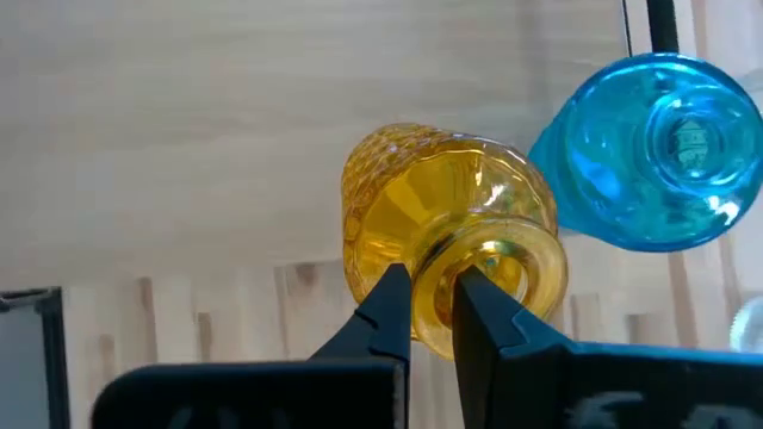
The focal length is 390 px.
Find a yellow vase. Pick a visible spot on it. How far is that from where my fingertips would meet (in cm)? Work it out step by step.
Where the fingertips would meet: at (426, 281), depth ≈ 10.9 cm
Yellow vase: at (448, 206), depth ≈ 11.5 cm
Ahead = object depth - fingertip depth = 11.5 - 10.9 = 0.6 cm
Right of the fingertips ≈ 0.7 cm
Down from the fingertips ≈ -2.1 cm
Distance = sqrt(ahead^2 + right^2 + down^2) = sqrt(0.6^2 + 0.7^2 + (-2.1)^2) = 2.3 cm
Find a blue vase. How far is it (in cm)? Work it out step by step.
Pixel: (647, 149)
Edges: (611, 64), (696, 244)
Size in pixels = sqrt((696 - 611)^2 + (244 - 64)^2) = 199 px
Actual size ≈ 6.8 cm
Distance from the camera = focal length * actual size / size in pixels = 390 * 6.8 / 199 = 13.3 cm
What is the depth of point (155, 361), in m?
0.376
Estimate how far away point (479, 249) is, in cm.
10.3
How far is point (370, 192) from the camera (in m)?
0.129
